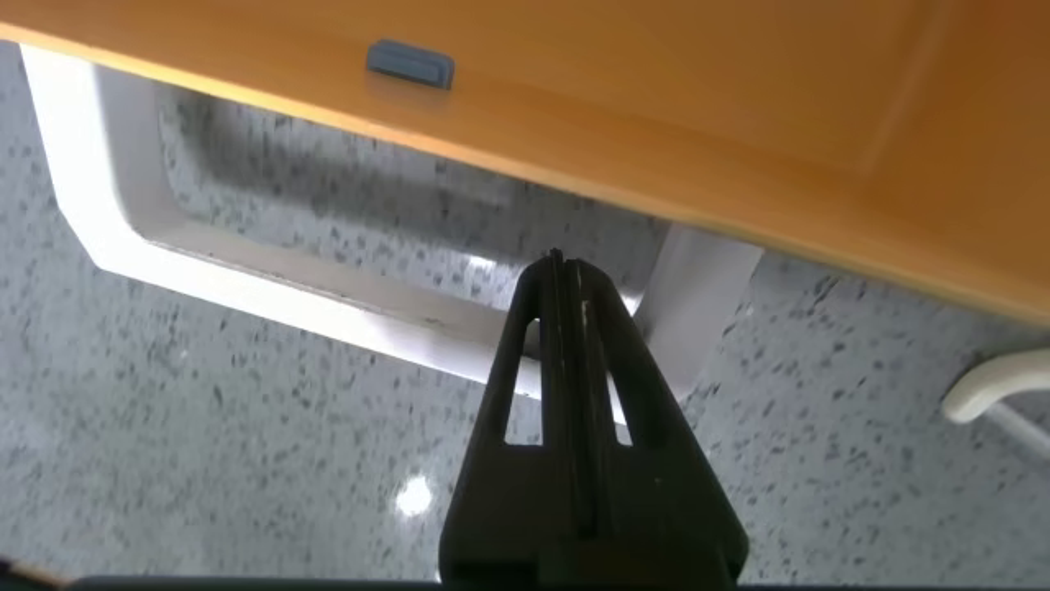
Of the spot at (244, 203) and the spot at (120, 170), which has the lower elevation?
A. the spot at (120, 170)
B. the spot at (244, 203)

B

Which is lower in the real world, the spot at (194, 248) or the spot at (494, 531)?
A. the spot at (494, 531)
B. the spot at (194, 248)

B

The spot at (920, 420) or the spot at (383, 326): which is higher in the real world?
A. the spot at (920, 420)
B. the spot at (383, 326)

B

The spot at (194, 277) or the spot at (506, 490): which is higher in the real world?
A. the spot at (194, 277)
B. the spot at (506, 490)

B

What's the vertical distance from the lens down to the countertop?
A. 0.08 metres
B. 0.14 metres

B

